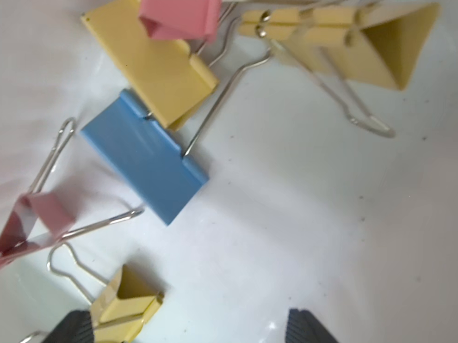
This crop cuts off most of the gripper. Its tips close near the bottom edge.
### What planar move lines the claw up with the blue clip located at 124,135, no forward motion?
2.9cm left, 3.5cm up

### What's the left-right separation from the fingertips to the yellow clip located at 170,79?
0.9cm left

### Approach-axis distance from fingertips to the yellow clip located at 170,79, please.
4.9cm

### How far ahead along the tool axis is the blue clip located at 124,135 from the TCP?
5.6cm

